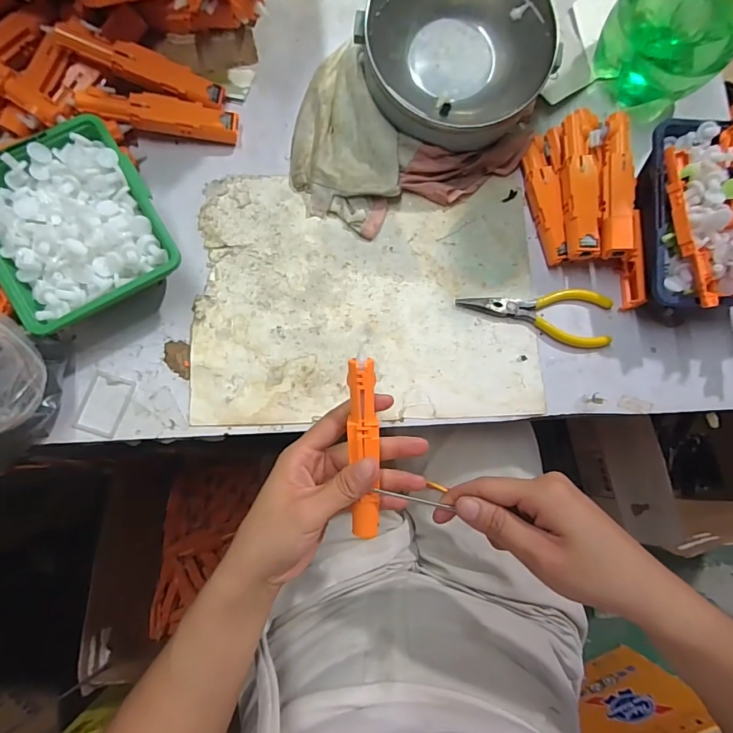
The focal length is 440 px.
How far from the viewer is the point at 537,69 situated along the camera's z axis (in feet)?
1.166

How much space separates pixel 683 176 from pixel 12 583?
1.101 metres

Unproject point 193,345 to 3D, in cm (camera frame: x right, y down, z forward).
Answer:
(-13.3, -1.6, 33.7)

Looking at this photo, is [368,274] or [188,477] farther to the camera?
[188,477]

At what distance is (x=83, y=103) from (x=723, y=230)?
0.487m

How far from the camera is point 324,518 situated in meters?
0.264

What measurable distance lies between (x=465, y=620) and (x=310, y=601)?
14.0 centimetres

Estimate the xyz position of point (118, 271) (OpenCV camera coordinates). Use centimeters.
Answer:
(-17.1, -6.5, 30.2)

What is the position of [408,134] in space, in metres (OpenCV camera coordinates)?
(0.034, -0.186, 0.356)

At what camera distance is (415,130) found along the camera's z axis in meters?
0.353

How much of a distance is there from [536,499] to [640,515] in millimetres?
663

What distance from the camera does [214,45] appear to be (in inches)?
14.14

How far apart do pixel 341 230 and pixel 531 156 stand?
0.572ft

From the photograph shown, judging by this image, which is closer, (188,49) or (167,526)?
(188,49)

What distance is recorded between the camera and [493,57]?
36.0 cm

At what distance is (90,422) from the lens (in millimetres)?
322

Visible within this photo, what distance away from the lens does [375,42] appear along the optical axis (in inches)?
13.71

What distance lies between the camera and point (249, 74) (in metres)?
0.387

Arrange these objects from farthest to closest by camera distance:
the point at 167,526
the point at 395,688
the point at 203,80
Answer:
1. the point at 167,526
2. the point at 203,80
3. the point at 395,688

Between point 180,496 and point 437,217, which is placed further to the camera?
point 180,496

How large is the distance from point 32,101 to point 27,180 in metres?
0.080

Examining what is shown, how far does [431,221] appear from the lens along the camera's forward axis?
0.374m

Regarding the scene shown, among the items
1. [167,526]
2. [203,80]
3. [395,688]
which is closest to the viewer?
[395,688]
